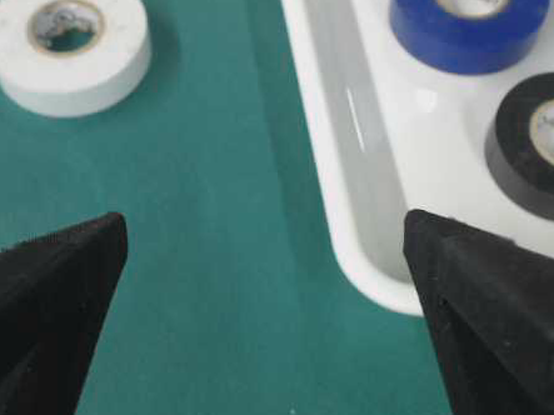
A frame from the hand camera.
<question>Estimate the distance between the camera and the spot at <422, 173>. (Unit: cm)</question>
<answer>36.0 cm</answer>
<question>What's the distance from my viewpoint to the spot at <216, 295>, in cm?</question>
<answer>32.9 cm</answer>
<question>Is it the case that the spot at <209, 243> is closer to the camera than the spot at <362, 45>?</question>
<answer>yes</answer>
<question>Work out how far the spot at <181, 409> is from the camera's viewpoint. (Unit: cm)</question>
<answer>30.5 cm</answer>
